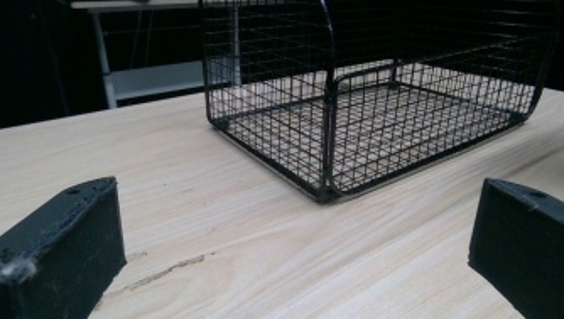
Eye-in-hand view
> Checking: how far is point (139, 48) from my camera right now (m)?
2.168 m.
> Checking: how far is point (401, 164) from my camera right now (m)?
0.341 m.
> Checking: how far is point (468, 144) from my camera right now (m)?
0.373 m.
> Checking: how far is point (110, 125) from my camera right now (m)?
0.426 m.
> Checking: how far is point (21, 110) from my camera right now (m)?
1.543 m.
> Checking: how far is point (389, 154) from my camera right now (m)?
0.348 m.
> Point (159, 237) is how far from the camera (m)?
0.247 m.
